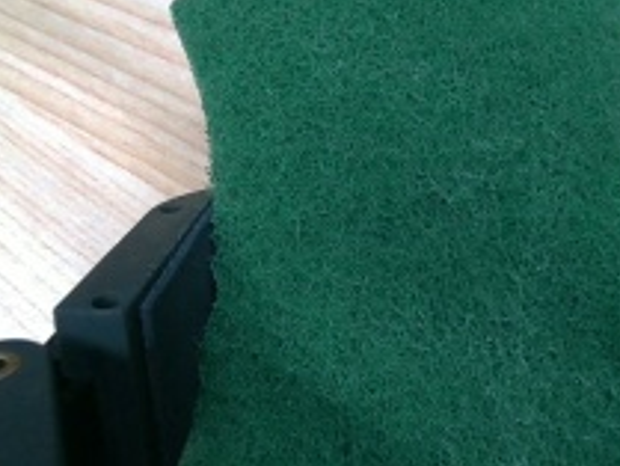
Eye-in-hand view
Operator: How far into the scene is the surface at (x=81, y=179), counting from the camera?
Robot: The depth is 5.4 inches.
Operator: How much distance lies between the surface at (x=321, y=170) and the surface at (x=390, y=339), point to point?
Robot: The distance is about 0.9 inches.
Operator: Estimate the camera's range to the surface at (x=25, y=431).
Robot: Depth: 2.3 inches.
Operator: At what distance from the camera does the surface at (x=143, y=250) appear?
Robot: 3.0 inches from the camera.
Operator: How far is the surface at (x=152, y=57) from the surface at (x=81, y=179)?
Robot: My estimate is 1.2 inches.
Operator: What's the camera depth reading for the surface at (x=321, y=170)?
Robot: 3.2 inches.
